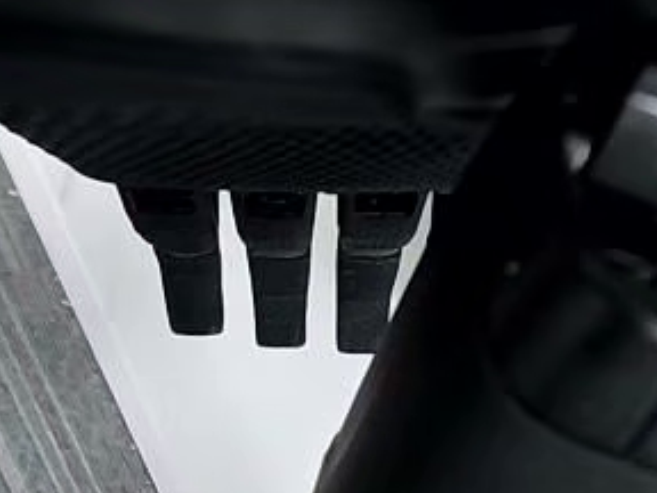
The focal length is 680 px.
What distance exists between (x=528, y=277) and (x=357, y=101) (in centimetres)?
2.1

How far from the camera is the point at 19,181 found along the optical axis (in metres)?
0.644

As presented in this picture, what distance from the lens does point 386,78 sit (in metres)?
0.054

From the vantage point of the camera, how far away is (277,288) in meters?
0.160

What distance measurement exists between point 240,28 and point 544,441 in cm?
3.5

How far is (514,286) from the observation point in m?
0.045

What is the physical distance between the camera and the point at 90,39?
52 millimetres

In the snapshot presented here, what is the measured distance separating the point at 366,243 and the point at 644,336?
9.1 cm

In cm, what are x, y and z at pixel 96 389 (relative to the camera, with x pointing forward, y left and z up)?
(61.6, 21.4, -13.0)

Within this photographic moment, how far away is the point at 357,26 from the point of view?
0.165ft

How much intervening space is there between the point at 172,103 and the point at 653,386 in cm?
4.2

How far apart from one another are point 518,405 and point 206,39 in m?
0.033

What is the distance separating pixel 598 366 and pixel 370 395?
0.019 meters

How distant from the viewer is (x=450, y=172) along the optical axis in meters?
0.081

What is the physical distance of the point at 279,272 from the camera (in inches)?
6.12

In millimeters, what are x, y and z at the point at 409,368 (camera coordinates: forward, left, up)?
(50, -6, -9)

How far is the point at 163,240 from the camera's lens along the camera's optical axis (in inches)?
5.22

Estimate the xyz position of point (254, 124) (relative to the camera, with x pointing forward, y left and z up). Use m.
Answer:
(0.065, 0.007, 0.011)
